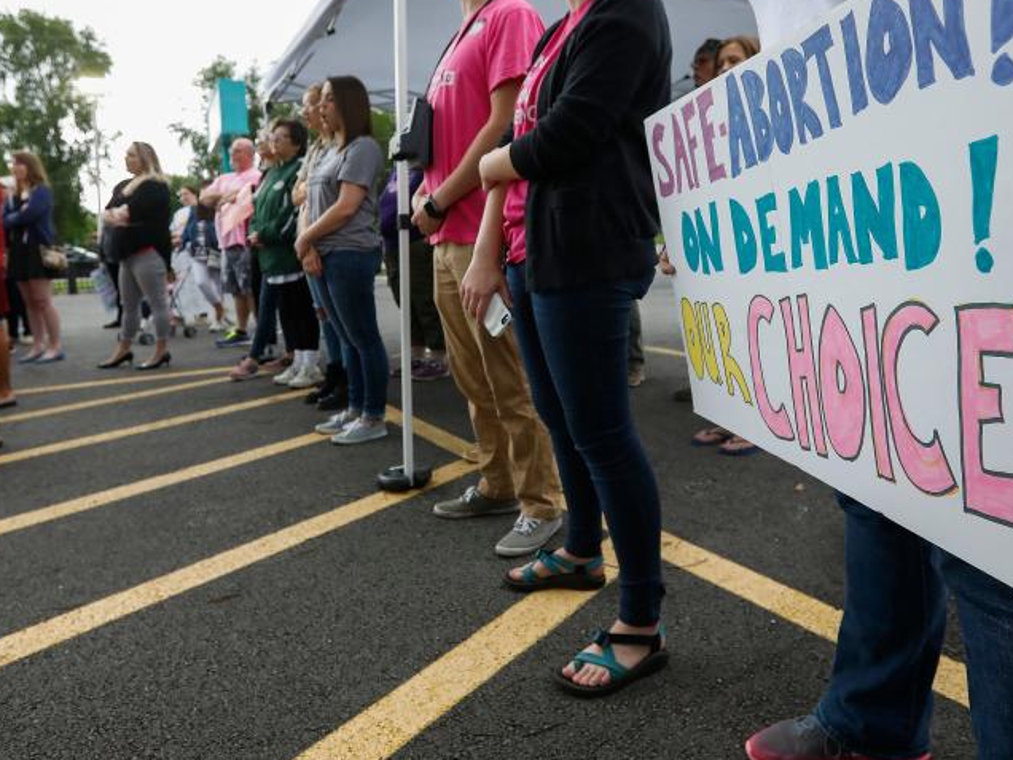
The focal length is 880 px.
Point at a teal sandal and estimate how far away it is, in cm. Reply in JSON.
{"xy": [615, 665], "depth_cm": 139.8}
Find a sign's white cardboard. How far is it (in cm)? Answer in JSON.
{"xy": [895, 254], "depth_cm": 87.9}
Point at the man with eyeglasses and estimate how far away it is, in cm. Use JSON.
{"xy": [456, 222], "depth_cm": 198.9}
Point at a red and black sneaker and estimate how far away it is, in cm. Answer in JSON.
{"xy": [822, 756], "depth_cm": 117.7}
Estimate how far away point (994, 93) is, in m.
0.757
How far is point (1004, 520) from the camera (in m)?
0.795
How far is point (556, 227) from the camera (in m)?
1.356
